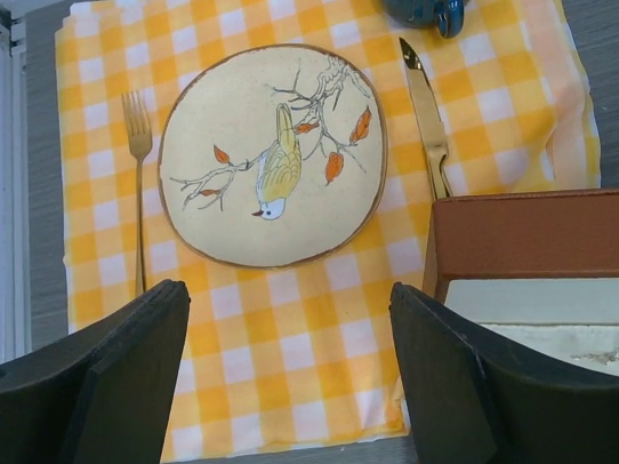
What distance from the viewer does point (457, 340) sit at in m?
0.094

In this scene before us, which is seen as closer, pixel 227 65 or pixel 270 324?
pixel 270 324

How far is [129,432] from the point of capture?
95 millimetres

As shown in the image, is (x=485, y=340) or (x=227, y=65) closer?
(x=485, y=340)

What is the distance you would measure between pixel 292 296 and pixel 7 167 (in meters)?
0.344

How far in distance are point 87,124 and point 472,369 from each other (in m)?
0.451

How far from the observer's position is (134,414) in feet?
0.322

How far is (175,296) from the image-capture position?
0.132 meters

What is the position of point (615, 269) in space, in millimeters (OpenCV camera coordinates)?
(87, 11, 129)

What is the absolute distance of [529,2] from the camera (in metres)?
0.378

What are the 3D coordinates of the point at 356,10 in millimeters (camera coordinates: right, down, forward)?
(43, -200, 408)

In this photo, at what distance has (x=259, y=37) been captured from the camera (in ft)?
1.380

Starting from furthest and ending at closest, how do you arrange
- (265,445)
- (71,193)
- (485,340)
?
1. (71,193)
2. (265,445)
3. (485,340)

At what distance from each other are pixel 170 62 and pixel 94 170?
0.129 m

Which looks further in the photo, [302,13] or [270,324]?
[302,13]

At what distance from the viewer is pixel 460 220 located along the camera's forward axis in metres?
0.142

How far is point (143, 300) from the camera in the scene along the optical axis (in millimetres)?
122

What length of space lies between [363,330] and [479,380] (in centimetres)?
27.1

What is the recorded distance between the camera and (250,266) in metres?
0.357

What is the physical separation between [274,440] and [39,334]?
238 mm

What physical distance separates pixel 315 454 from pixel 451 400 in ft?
0.912

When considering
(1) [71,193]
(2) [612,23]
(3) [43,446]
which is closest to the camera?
(3) [43,446]

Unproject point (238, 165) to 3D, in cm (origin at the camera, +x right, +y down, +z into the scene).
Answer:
(-6.2, -5.8, 38.9)
